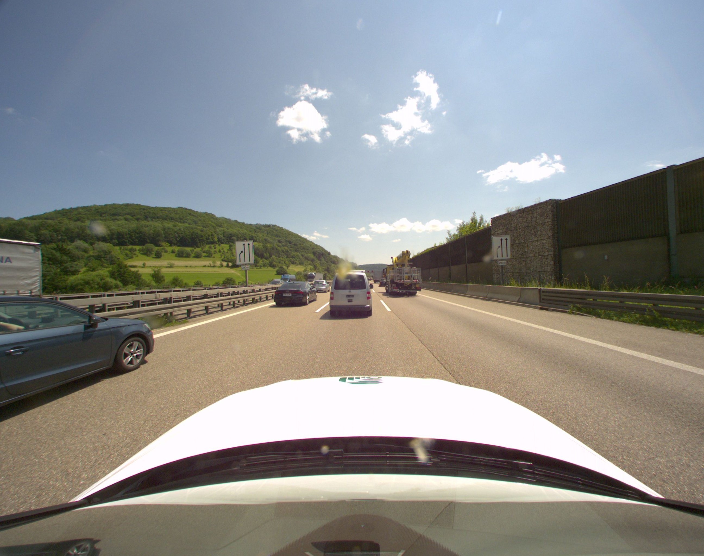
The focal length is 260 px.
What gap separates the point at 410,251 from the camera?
71.3 feet

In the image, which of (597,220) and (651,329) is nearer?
(651,329)

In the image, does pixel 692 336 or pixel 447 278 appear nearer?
pixel 692 336

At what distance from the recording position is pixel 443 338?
255 inches

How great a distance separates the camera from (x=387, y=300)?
17.8 m

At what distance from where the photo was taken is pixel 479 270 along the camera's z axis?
23.5m

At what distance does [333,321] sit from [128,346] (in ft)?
19.6

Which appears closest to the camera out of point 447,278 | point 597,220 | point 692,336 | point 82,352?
point 82,352

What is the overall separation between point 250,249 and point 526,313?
1643 centimetres

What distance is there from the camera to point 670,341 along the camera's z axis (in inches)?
230

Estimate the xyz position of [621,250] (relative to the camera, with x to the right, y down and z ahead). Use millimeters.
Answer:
(12799, -1242, 12744)

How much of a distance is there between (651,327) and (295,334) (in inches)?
394

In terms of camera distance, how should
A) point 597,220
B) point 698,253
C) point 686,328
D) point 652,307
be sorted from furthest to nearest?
point 597,220 → point 698,253 → point 652,307 → point 686,328

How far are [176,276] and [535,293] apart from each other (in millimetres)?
84672

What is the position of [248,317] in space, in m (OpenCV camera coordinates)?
(-4.38, 1.65, 10.68)

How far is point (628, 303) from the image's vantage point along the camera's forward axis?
851 cm

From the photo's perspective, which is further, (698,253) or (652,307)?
(698,253)

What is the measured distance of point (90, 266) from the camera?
2636 inches

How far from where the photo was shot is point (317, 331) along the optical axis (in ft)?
25.1

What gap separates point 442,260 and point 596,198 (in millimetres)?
20560

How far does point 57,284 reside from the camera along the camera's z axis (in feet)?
53.0

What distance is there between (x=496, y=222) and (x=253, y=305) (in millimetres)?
18562

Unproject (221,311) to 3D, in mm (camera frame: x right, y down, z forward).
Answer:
(-6873, 1772, 13340)
